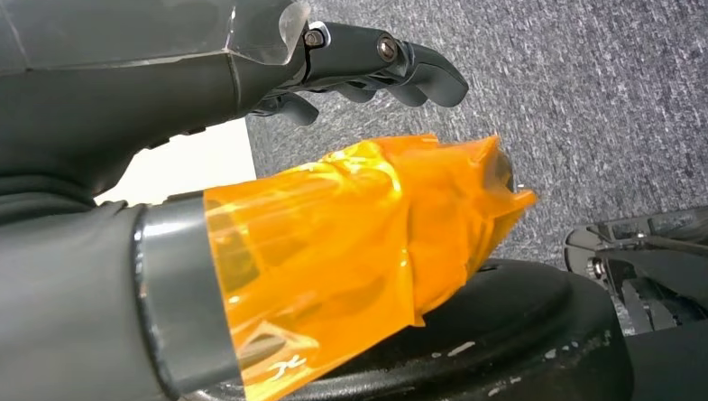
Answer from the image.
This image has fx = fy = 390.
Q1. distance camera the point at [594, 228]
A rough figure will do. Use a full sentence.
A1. The estimated depth of the point at [594, 228] from the camera is 47cm.

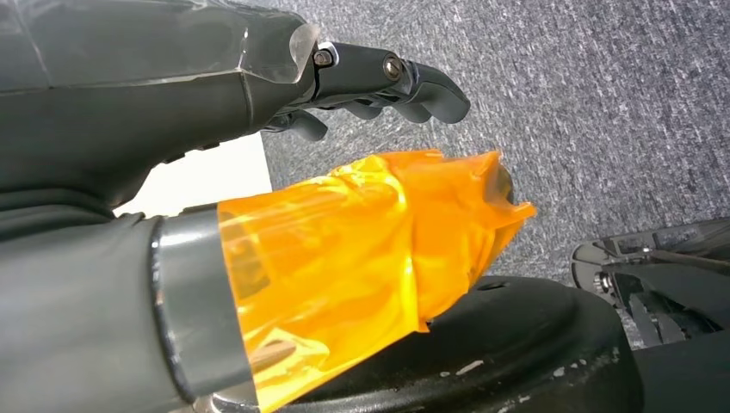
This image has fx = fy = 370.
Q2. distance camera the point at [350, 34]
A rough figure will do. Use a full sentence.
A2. The estimated depth of the point at [350, 34] from the camera is 76cm.

